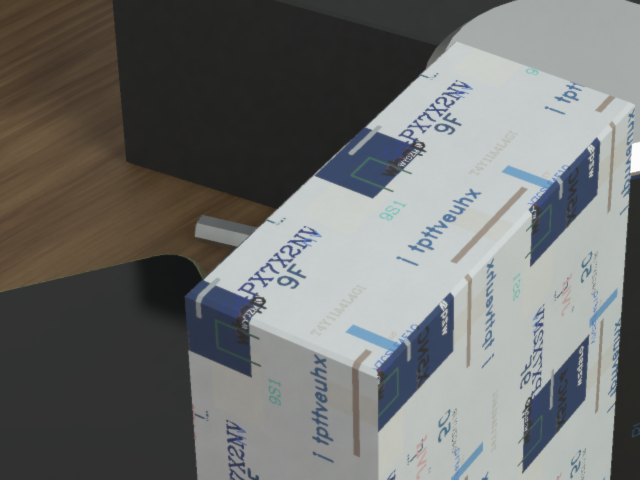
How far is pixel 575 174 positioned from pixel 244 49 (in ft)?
0.77

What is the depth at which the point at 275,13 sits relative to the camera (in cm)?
68.2

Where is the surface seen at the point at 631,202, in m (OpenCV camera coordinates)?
(0.065, -0.008, 0.548)

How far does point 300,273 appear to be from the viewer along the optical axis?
451 millimetres

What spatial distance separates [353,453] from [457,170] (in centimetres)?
5.9

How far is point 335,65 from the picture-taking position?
0.68 metres

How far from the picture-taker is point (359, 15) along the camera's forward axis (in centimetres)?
67.2

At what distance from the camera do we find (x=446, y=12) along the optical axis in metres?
0.67

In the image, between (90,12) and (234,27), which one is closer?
(234,27)

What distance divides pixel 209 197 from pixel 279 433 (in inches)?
11.06

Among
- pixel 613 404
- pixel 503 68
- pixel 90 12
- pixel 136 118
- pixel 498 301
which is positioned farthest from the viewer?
pixel 90 12

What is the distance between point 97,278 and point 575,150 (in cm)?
24.1

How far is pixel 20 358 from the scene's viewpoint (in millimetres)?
667

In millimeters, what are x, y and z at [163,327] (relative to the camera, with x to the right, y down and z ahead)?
(-40, 23, 676)

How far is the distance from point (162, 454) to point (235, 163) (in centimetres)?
11.2

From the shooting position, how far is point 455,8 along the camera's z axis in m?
0.67

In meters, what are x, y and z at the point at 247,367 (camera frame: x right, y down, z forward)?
(-0.012, 0.022, 0.449)

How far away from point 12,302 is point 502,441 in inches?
8.96

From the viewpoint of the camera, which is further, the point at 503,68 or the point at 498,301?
the point at 503,68

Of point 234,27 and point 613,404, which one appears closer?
point 613,404

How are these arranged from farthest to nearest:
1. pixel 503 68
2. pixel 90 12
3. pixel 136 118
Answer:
pixel 90 12 → pixel 136 118 → pixel 503 68

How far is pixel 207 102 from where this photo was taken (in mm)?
713

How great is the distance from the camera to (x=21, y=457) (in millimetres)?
639
